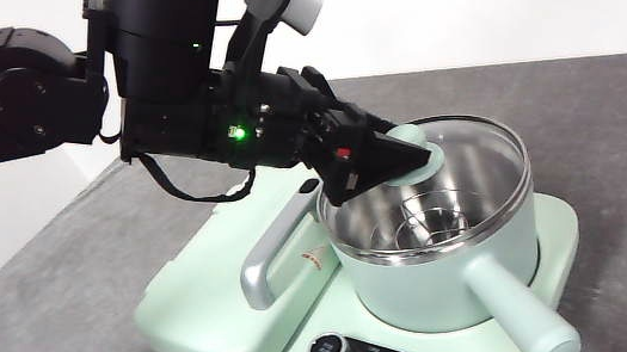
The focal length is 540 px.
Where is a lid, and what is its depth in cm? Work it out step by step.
Position in the image: (399, 222)
Opposite edges: (354, 255), (512, 131)
Span in pixels = √((512 − 354)² + (255 − 131)²) = 201 px
Physical span ≈ 15.0 cm
Depth = focal length × physical span ÷ span in pixels = 540 × 15.0 ÷ 201 = 40.3 cm
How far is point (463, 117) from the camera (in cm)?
42.9
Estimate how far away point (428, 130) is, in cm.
43.5
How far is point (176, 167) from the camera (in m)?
0.907
